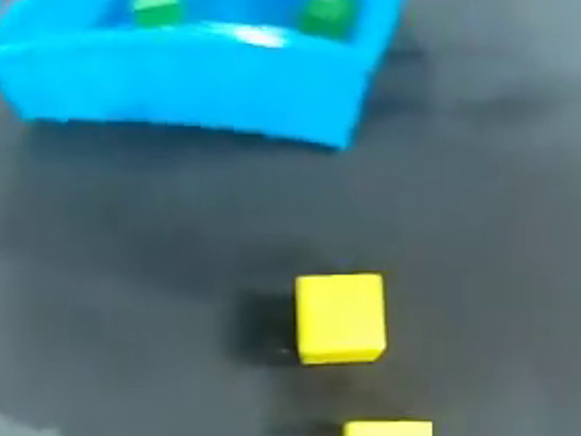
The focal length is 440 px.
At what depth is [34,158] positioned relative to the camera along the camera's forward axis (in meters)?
0.25

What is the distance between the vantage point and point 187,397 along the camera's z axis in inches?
6.94

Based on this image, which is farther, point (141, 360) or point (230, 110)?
point (230, 110)

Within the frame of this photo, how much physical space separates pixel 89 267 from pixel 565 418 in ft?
0.81

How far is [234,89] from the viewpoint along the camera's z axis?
0.20 m

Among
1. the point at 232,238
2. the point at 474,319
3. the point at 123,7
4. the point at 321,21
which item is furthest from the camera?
the point at 123,7

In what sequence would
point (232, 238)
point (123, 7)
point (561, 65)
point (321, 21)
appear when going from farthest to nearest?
point (123, 7) → point (561, 65) → point (321, 21) → point (232, 238)

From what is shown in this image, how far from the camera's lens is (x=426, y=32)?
10.94 inches

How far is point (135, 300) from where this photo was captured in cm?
19.8

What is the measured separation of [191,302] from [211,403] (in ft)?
0.15

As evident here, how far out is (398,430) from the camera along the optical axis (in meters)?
0.14

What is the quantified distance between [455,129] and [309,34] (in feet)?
0.33

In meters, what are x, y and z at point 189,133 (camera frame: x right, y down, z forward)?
(-0.058, -0.049, 0.241)

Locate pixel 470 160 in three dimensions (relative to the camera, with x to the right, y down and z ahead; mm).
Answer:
(97, -35, 225)

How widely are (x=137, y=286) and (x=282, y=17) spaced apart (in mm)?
192

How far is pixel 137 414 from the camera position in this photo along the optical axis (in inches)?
6.85

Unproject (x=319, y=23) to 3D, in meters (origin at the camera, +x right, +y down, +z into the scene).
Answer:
(0.011, -0.112, 0.233)

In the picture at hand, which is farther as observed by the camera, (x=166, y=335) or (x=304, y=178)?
(x=304, y=178)

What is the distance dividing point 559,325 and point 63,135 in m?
0.31

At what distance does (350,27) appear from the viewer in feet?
0.77

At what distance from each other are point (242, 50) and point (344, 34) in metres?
0.09

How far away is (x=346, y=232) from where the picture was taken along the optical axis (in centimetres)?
20.7
